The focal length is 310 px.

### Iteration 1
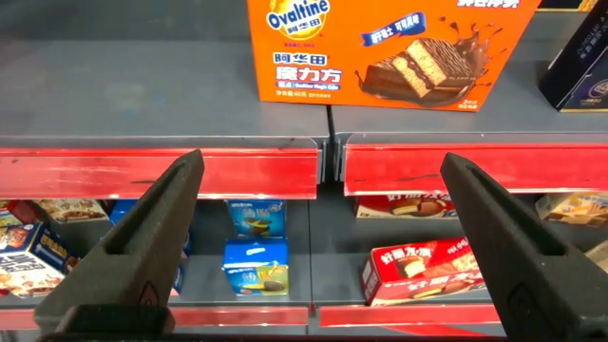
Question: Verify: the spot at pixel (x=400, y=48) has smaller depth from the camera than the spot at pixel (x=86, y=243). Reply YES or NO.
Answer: YES.


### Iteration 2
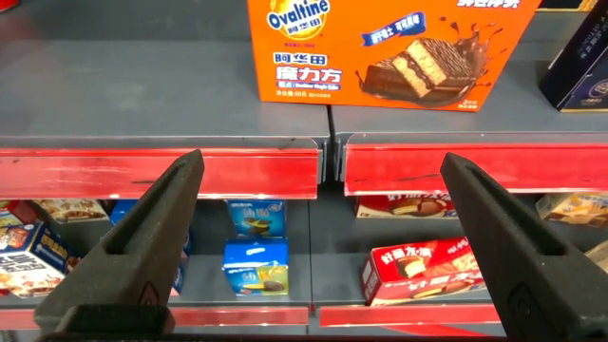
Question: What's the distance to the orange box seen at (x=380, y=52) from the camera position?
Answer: Approx. 21.0 centimeters.

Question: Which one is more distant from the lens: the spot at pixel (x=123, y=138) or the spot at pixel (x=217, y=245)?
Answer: The spot at pixel (x=217, y=245).

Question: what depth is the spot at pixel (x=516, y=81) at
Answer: Approx. 26.6 centimeters.

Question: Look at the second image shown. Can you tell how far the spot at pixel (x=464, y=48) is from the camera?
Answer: Approx. 20.2 centimeters.

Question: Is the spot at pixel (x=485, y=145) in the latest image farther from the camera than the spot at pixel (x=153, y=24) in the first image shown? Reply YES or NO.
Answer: NO.


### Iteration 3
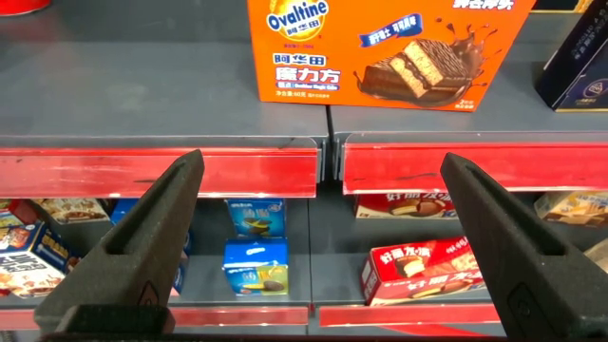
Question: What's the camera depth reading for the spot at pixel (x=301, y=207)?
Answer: Approx. 63.9 centimeters.

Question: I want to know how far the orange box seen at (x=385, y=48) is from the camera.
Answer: Approx. 21.0 centimeters.

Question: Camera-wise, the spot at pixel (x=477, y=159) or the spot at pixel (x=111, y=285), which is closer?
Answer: The spot at pixel (x=111, y=285).

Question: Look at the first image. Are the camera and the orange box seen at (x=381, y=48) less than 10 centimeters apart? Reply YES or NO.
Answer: NO.

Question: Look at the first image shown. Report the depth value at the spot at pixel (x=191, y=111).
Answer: Approx. 24.6 centimeters.


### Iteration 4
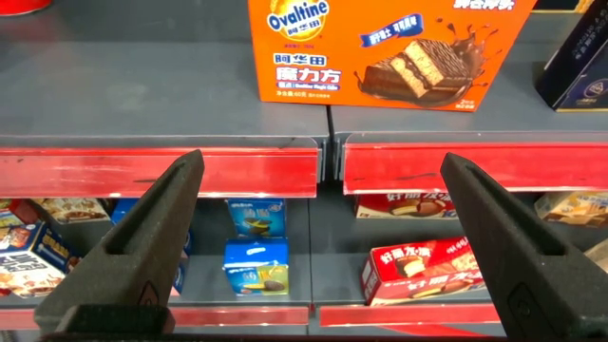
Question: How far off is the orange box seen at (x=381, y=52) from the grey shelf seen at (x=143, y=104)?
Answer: Approx. 19.3 centimeters.

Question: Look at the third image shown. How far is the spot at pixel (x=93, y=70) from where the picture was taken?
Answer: Approx. 28.6 centimeters.

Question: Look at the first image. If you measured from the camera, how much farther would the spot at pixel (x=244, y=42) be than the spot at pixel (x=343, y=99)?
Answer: Approx. 6.7 centimeters.

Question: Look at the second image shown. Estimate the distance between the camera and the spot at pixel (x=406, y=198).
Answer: Approx. 56.8 centimeters.

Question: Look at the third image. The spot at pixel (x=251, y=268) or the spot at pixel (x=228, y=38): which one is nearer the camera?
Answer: The spot at pixel (x=228, y=38).

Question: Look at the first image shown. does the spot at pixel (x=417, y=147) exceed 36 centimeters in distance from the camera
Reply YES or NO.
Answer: NO.

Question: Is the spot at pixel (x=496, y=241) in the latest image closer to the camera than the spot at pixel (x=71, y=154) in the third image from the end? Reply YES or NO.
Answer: YES.

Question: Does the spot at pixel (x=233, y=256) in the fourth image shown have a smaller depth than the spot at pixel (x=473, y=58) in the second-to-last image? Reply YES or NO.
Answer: NO.

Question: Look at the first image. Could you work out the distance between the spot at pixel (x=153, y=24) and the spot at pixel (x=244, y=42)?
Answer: Approx. 10.7 centimeters.

